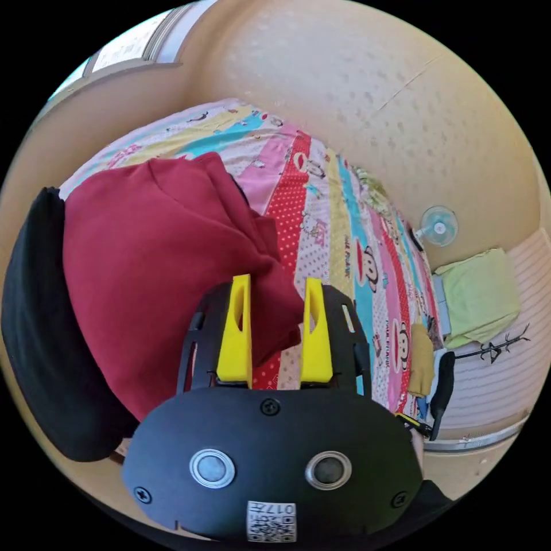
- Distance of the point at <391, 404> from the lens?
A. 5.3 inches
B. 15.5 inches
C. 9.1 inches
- B. 15.5 inches
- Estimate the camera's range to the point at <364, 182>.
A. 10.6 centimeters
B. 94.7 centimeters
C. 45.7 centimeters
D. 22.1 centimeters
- B. 94.7 centimeters
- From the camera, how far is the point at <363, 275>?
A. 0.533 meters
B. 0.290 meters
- A. 0.533 meters
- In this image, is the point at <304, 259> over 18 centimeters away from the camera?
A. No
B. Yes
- B. Yes
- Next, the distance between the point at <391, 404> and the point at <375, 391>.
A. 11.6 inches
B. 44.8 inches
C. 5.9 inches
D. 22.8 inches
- C. 5.9 inches
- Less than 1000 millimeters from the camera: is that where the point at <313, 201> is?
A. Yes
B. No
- A. Yes
